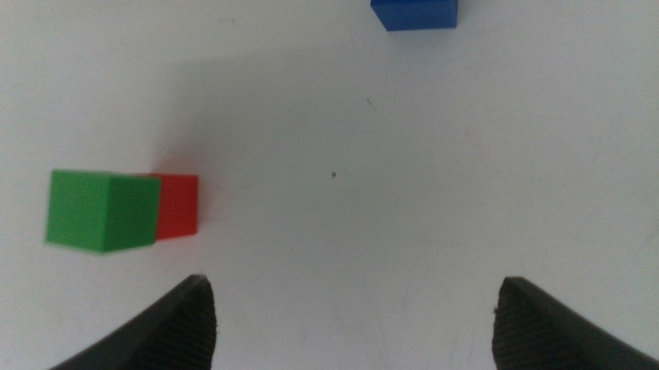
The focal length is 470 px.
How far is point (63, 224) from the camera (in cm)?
28.7
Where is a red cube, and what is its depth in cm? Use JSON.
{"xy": [179, 185], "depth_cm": 35.4}
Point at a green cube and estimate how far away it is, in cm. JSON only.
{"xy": [104, 201], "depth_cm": 27.5}
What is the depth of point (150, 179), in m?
0.30
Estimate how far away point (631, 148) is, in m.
0.28
